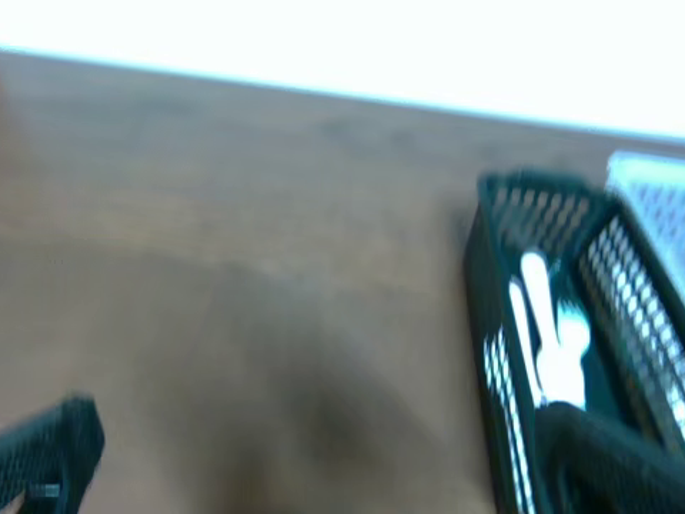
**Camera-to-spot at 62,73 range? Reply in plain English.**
About 60.4 centimetres.

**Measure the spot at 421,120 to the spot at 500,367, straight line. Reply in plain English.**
It's about 39.5 centimetres.

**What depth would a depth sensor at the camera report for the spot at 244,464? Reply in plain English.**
That's 29.6 centimetres.

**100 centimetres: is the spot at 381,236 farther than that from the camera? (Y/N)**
N

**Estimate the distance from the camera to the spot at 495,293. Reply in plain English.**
The camera is 33.4 centimetres from the spot at 495,293.

